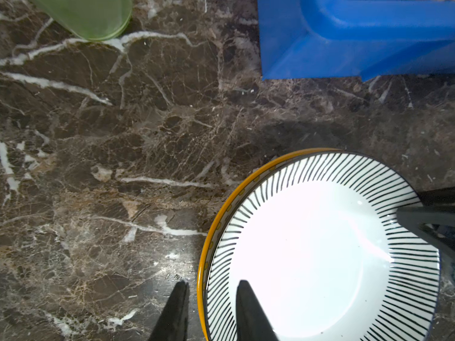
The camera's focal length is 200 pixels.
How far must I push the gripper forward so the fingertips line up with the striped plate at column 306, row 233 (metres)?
0.082
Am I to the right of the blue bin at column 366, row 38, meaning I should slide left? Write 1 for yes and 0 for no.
0
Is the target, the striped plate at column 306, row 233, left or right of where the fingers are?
right
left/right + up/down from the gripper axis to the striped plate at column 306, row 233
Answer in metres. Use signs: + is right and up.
[0.089, -0.037]
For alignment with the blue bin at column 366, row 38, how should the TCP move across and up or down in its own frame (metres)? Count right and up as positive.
[0.082, 0.102]
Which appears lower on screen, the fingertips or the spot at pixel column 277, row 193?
the fingertips
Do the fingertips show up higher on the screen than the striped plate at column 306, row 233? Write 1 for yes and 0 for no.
0
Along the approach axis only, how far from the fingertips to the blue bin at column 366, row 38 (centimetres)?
6.1
